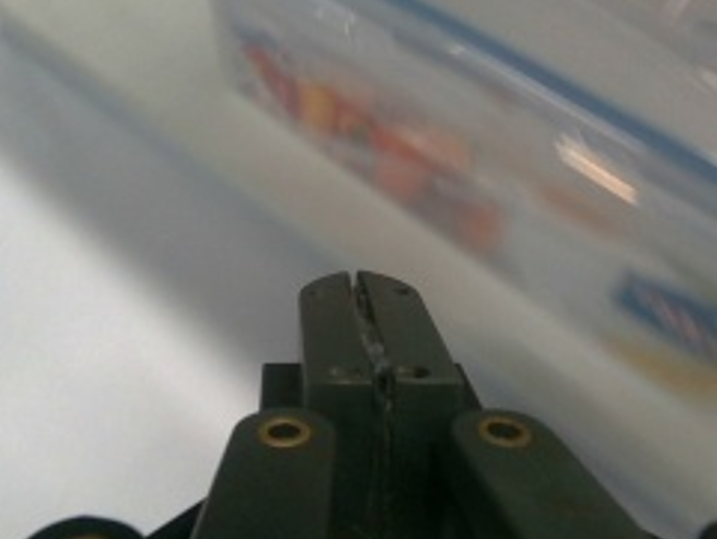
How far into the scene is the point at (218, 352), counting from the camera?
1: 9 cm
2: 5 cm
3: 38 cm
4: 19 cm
4
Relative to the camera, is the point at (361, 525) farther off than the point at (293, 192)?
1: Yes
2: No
2
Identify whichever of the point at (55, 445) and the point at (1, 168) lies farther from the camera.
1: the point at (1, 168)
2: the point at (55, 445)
1
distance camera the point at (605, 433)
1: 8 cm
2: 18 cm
2
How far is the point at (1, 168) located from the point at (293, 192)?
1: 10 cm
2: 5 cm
1
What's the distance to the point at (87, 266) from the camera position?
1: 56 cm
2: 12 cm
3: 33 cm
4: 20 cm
4
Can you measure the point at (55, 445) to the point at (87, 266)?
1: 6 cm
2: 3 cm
1
